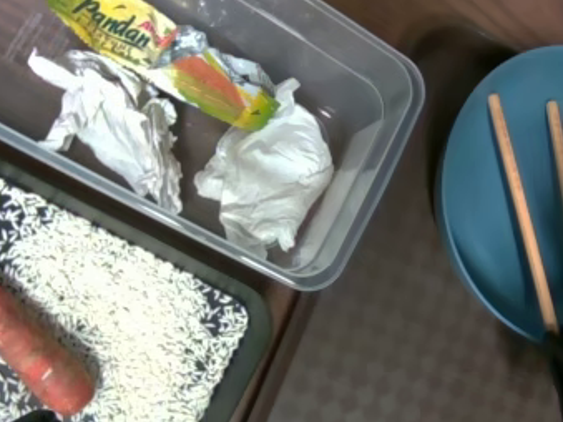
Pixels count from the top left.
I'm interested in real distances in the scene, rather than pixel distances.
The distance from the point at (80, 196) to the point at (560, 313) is 33.9 cm.
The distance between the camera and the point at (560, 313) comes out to 37.9 cm.
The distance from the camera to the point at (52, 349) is 30.4 cm.
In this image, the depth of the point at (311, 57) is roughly 31.3 cm.
